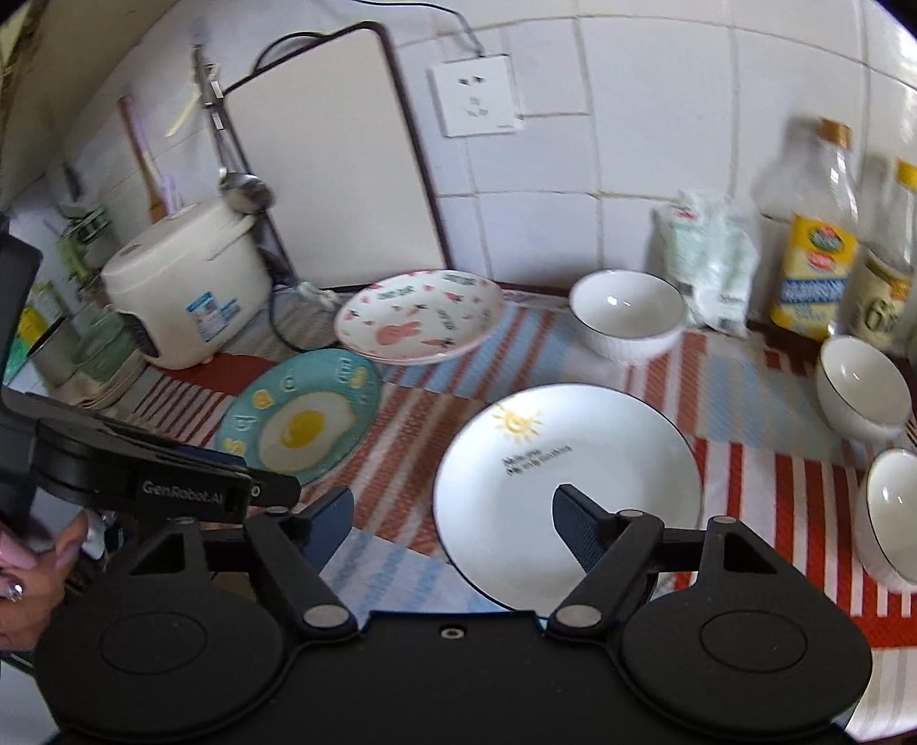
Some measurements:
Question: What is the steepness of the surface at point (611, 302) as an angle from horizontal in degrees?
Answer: 42 degrees

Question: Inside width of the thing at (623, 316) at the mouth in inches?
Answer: 4.3 inches

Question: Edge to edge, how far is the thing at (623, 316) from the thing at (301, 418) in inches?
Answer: 7.9 inches

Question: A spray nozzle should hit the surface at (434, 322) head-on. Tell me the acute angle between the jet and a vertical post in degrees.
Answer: 7 degrees

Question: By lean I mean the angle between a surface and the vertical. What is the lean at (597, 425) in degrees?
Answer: 57 degrees

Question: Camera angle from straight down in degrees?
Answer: 48 degrees

